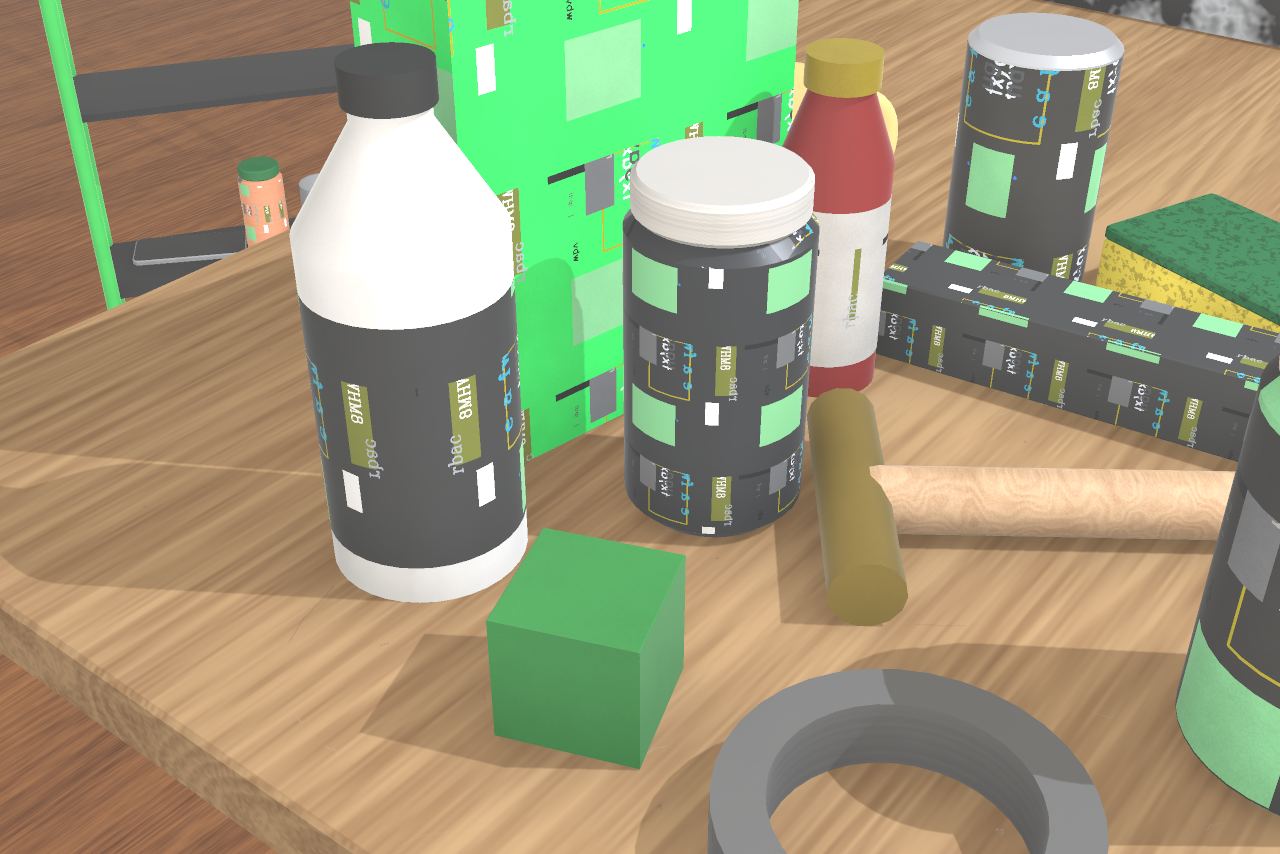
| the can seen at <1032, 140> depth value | 63.1 cm |
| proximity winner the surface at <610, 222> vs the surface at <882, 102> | the surface at <610, 222> |
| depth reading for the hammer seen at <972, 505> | 52.3 cm |
